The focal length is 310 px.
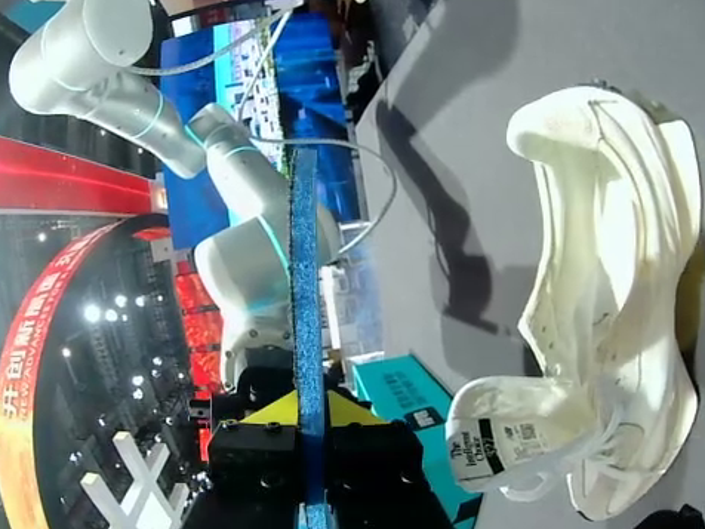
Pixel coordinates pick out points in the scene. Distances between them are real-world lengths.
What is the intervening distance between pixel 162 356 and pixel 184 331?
89.2 cm

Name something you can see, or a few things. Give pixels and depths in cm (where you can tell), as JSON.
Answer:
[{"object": "shoe", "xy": [606, 338]}, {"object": "insole", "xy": [304, 252], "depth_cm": 9.0}]

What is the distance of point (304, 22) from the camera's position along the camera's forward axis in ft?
6.936

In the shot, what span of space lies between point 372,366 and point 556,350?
0.561 metres

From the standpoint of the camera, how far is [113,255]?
4.804 m

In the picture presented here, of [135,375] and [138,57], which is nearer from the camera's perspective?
[138,57]

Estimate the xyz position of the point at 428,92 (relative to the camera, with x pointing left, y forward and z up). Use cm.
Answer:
(-11.9, 41.7, 26.1)

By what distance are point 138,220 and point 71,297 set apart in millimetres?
2085

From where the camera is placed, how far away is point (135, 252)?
5.702m

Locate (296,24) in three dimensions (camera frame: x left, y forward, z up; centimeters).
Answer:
(42.8, 209.8, 208.4)

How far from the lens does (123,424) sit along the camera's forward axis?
4.195 metres

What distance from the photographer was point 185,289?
20.465 feet

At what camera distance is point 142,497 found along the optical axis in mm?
3164

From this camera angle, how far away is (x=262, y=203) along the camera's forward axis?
1.189 feet

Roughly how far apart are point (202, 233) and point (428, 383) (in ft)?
6.587

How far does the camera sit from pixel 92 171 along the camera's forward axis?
3.946m

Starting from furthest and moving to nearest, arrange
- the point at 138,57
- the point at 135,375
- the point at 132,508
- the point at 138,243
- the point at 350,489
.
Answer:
the point at 138,243, the point at 135,375, the point at 132,508, the point at 138,57, the point at 350,489
